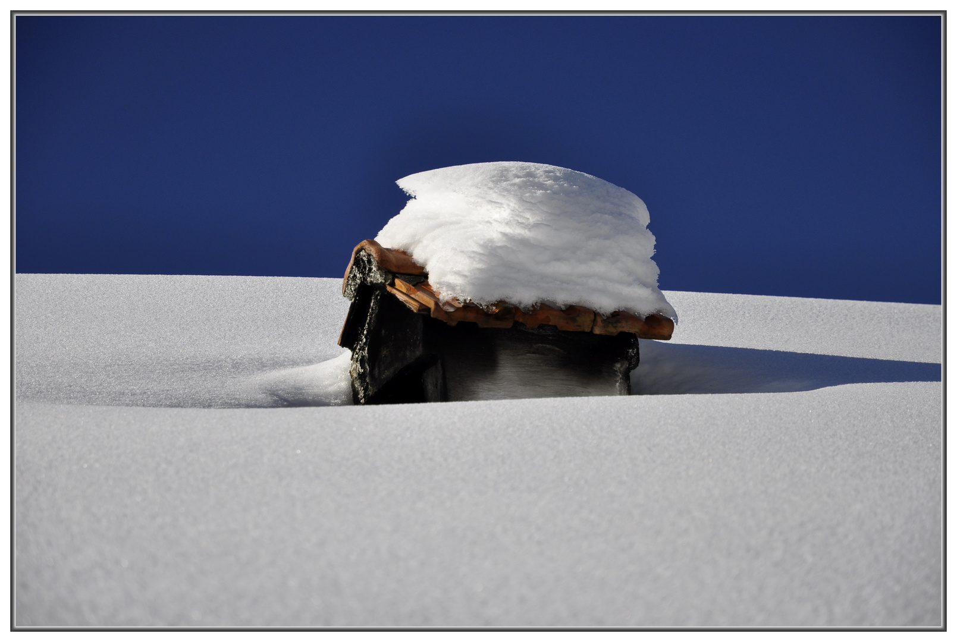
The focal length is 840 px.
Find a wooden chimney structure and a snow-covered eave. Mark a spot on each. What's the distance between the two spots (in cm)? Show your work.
Wooden chimney structure: at (477, 340), depth ≈ 290.4 cm
Snow-covered eave: at (495, 314), depth ≈ 270.2 cm
Gap across the image ≈ 10.8 cm
Depth gap = 290.4 - 270.2 = 20.2 cm
Total distance = √(gap across the image² + depth gap²) = √(10.8² + 20.2²) = 22.9 cm
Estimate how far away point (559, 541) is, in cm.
153.1
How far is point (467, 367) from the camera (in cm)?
290.4
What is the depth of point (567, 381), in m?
2.92
